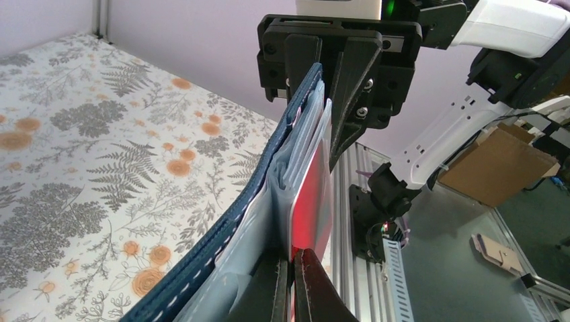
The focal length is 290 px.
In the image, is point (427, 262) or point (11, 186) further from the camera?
point (427, 262)

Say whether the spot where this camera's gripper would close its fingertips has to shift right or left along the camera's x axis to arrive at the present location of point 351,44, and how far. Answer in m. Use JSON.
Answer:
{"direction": "right", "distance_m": 0.035}

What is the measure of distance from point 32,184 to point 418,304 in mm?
655

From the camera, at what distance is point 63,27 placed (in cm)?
65.3

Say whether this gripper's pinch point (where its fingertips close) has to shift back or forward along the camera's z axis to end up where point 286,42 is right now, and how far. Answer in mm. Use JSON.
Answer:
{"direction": "forward", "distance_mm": 73}

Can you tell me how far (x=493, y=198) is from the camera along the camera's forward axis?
3.026 feet

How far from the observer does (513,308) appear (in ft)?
2.091

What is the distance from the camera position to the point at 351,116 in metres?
0.187

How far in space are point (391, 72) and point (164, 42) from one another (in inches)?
29.60

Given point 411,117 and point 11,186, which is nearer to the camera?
point 11,186

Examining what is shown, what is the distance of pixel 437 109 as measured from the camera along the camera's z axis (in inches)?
31.17

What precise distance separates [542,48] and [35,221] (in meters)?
0.666

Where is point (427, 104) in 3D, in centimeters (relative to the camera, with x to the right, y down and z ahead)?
(38.5, -15.2, 78.7)

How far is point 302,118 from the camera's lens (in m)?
0.086

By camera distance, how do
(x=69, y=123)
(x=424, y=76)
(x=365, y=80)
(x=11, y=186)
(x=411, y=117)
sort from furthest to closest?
(x=411, y=117), (x=424, y=76), (x=69, y=123), (x=11, y=186), (x=365, y=80)

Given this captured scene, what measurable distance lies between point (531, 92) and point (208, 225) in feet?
1.646

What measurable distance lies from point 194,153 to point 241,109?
0.228 meters

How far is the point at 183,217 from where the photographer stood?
1.519 feet

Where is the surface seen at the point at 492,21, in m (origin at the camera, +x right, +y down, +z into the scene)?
(0.216, -0.145, 0.302)

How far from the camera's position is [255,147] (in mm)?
670

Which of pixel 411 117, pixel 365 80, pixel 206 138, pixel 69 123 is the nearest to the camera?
pixel 365 80

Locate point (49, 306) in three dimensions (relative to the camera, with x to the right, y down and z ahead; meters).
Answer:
(-0.260, 0.161, 0.316)

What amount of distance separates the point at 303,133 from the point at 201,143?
55.3 cm

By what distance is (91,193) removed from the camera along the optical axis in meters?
0.426

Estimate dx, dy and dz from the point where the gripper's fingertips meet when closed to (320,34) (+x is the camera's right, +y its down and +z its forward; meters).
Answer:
(0.018, -0.107, 0.073)

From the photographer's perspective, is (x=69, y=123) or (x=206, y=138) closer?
(x=69, y=123)

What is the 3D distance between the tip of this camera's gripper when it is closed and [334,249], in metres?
0.482
